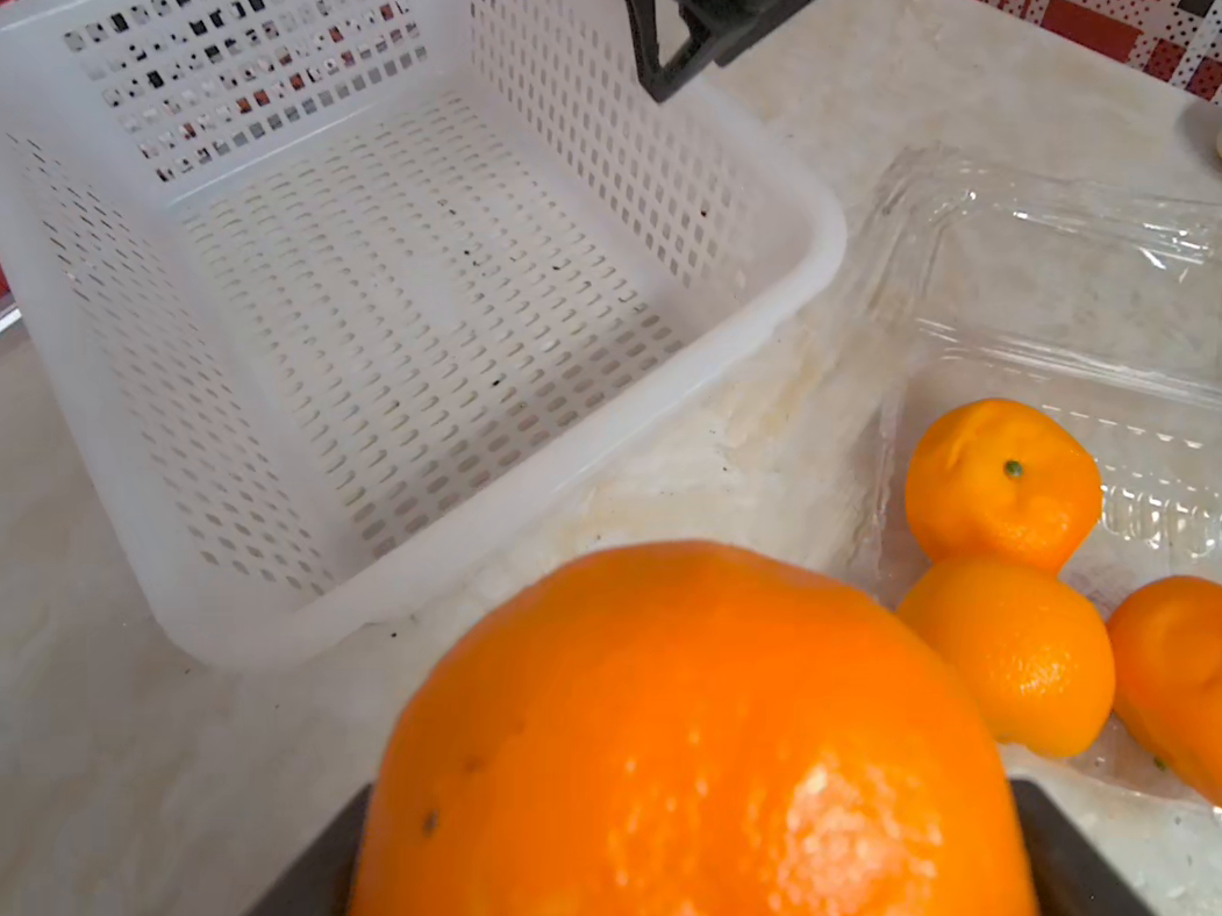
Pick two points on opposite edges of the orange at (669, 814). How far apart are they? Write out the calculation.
Actual span ≈ 6.2 cm
Edge pixels: (367, 816), (1014, 813)
Apparent span = √((1014 − 367)² + (816 − 813)²) = 647 px
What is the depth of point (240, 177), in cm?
44.4
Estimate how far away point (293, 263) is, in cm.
41.6
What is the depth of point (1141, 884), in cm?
28.6
